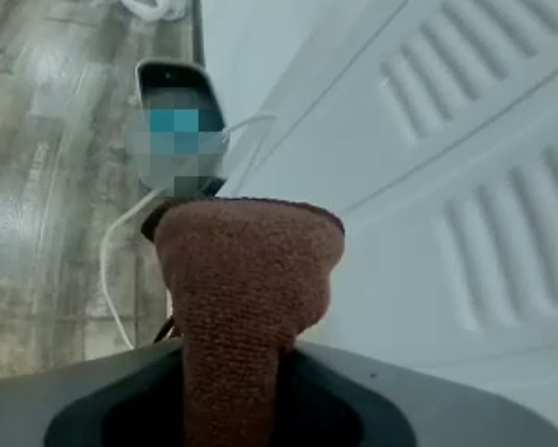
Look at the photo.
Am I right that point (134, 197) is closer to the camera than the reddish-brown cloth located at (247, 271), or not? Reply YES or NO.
NO
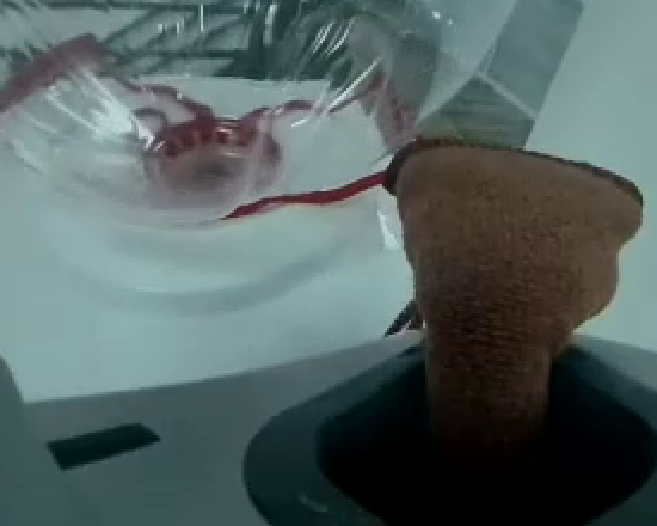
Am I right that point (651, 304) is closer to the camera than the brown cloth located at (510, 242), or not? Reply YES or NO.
NO
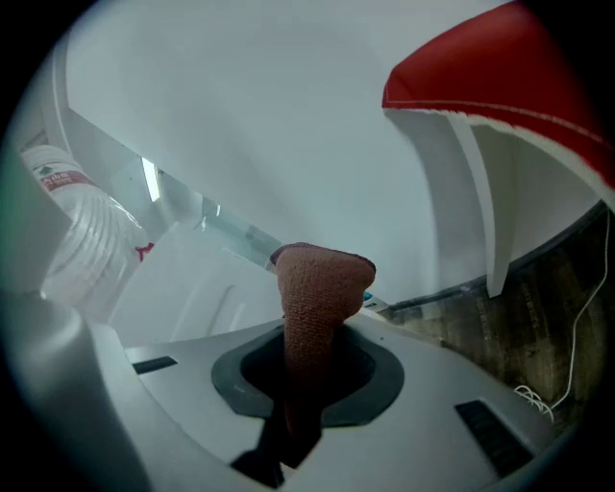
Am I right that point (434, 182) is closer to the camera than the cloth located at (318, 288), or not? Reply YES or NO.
NO
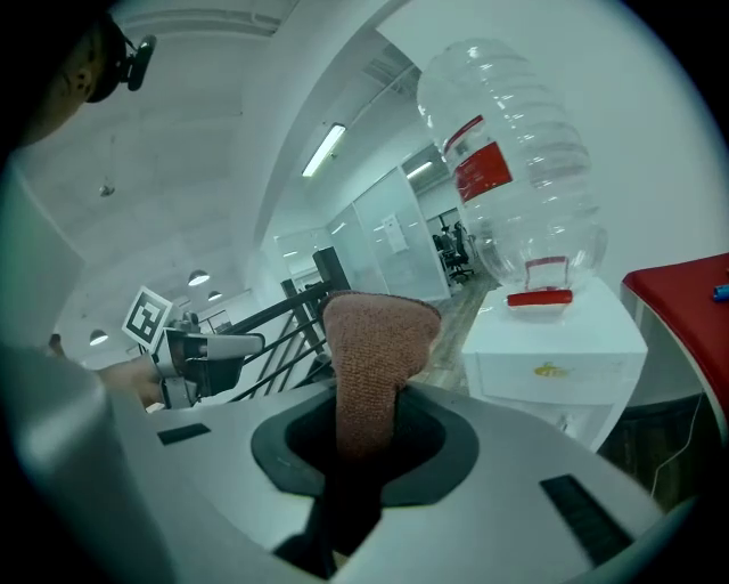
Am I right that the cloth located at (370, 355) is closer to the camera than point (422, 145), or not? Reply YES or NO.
YES
